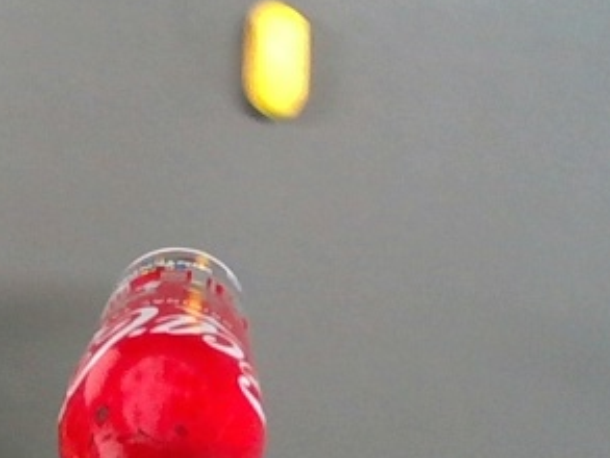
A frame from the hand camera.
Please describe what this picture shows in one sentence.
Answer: The picture shows a red Coca-Cola container with white lettering at the lower left and a blurry yellow object near the top, against a plain grey surface.
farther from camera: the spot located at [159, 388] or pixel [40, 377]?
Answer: Between the spot located at [159, 388] and pixel [40, 377], the one lying at greater depth is pixel [40, 377].
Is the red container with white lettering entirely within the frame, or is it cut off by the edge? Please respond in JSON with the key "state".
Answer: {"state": "cut off by the edge"}
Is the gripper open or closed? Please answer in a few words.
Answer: No gripper is clearly visible.
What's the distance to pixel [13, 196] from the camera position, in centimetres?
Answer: Pixel [13, 196] sits 63.1 centimeters from the camera.
